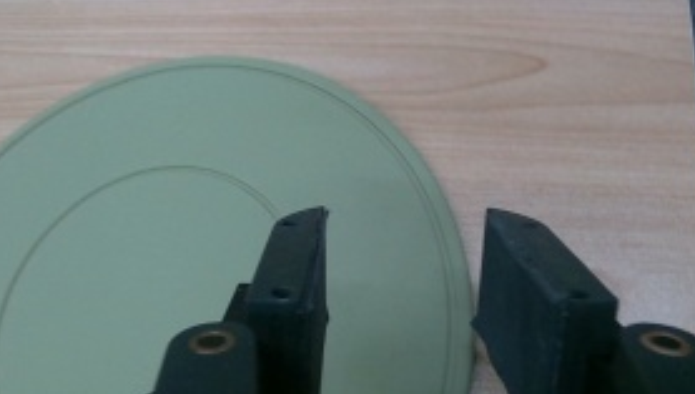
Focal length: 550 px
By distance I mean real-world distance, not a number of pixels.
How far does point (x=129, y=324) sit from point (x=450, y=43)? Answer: 11.7 centimeters
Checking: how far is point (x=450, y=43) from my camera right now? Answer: 16.1 centimeters
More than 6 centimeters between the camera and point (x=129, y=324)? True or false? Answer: true
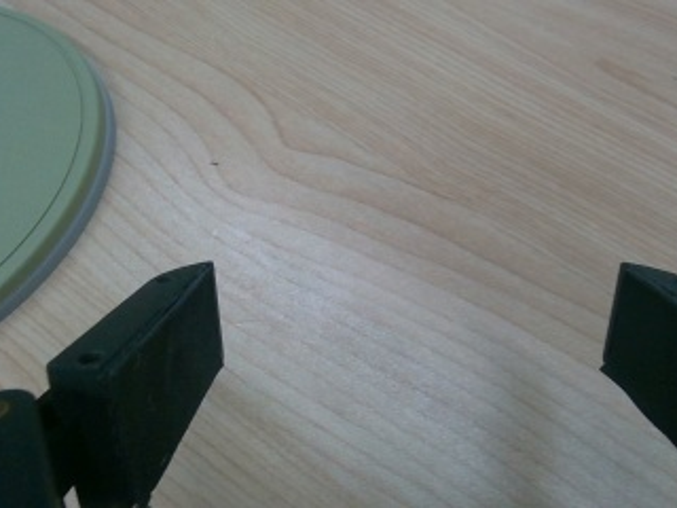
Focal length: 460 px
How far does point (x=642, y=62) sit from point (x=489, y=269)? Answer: 11.7 centimeters
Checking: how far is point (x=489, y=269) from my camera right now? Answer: 13.6 centimeters
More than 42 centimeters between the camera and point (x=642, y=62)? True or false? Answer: false
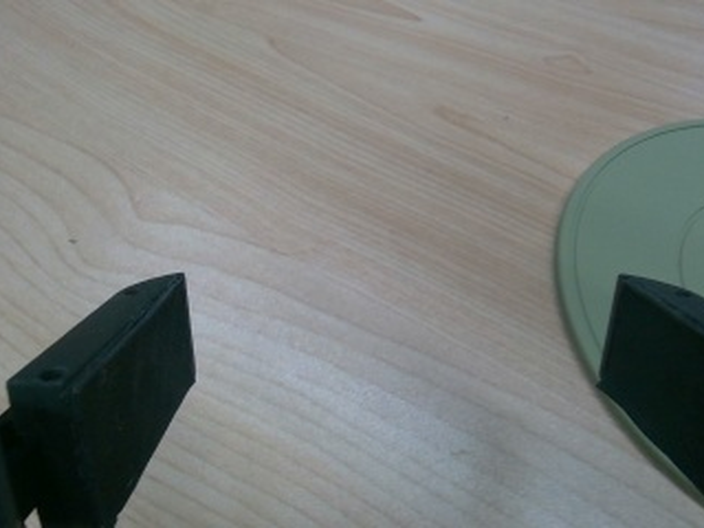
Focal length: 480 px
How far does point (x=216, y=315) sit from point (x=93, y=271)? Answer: 5.0 centimeters
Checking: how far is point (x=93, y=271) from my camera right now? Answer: 16.9 centimeters
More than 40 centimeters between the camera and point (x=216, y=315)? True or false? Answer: false
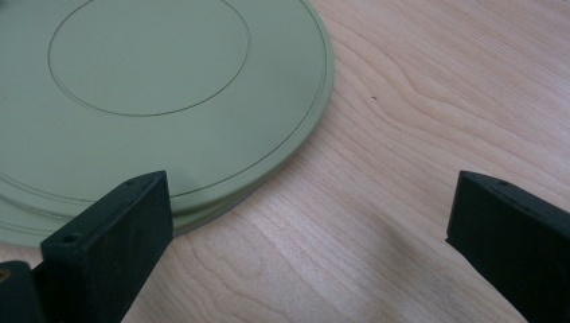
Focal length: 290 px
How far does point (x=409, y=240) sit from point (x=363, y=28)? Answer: 12.2 centimeters
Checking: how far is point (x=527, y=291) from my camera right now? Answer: 6.3 centimeters
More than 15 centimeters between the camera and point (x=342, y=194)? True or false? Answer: false
